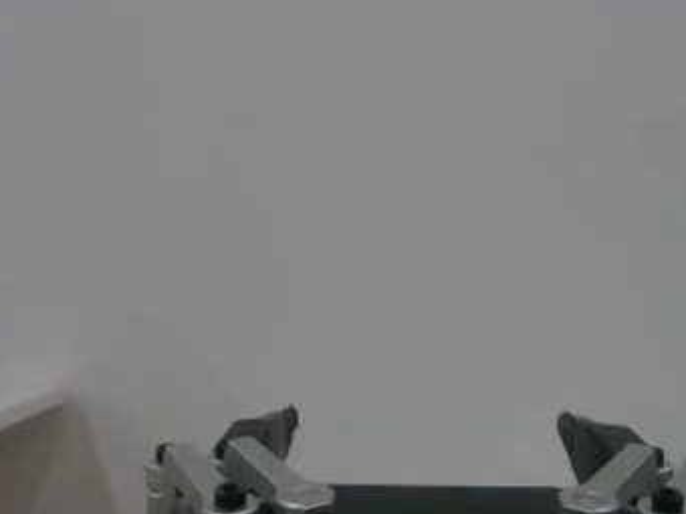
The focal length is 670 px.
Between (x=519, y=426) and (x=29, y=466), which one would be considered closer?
(x=519, y=426)

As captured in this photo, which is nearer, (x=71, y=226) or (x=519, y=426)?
(x=519, y=426)

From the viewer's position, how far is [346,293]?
66.6 centimetres

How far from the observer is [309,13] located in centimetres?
66.3

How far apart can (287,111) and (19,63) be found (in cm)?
28.6

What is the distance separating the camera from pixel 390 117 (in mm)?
653

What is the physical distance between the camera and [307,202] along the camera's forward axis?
0.67 meters

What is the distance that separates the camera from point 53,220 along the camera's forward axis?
28.19 inches

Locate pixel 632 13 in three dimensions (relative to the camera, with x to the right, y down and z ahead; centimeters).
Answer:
(27.7, -23.3, 61.6)

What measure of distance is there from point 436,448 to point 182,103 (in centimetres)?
43.0

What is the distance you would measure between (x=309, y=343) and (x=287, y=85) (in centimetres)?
25.7

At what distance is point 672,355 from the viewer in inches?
24.38

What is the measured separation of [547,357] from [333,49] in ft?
1.21

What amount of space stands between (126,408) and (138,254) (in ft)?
0.53

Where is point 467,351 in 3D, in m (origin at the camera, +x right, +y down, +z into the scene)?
(0.124, 0.094, 0.650)

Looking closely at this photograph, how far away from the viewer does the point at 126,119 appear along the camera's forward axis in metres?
0.70

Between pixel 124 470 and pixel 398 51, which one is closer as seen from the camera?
pixel 398 51

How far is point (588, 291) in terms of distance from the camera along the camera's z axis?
628 mm

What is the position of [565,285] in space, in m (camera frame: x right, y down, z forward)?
(0.218, 0.027, 0.632)

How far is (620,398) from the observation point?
24.76 inches

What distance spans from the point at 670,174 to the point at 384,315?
0.31 meters
